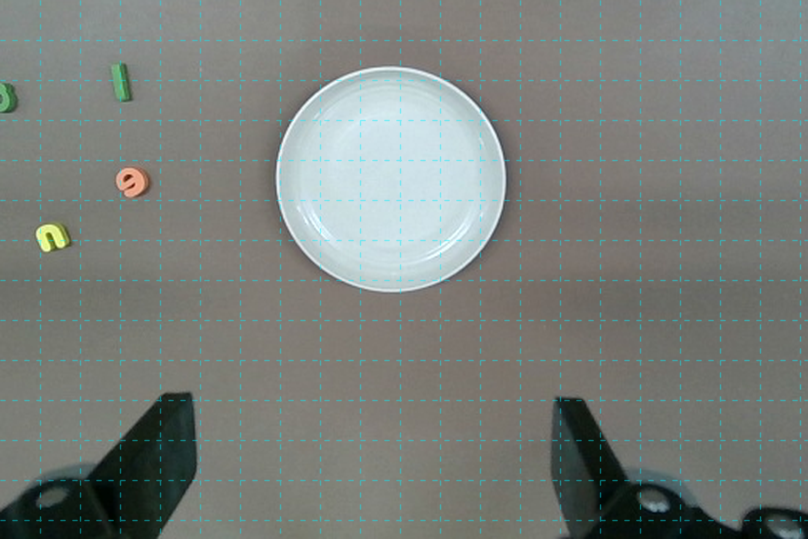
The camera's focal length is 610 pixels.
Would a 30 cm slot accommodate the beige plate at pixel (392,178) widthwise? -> Yes.
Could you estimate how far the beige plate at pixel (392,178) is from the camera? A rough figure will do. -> Approx. 54 cm.
